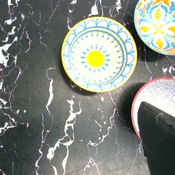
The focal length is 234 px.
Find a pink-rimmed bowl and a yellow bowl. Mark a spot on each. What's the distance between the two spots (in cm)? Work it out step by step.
Pink-rimmed bowl: at (166, 104), depth: about 39.4 cm
Yellow bowl: at (98, 55), depth: about 41.9 cm
Offset in the image plane: about 14.2 cm
Depth offset = 41.9 - 39.4 = 2.5 cm
Straight-line distance = sqrt(offset in the image plane^2 + depth offset^2) = sqrt(14.2^2 + 2.5^2) = 14.4 cm
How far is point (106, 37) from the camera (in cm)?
41.0
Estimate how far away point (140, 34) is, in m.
0.382
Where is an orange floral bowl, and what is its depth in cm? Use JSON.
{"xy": [169, 20], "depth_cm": 43.5}
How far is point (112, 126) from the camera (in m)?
0.415
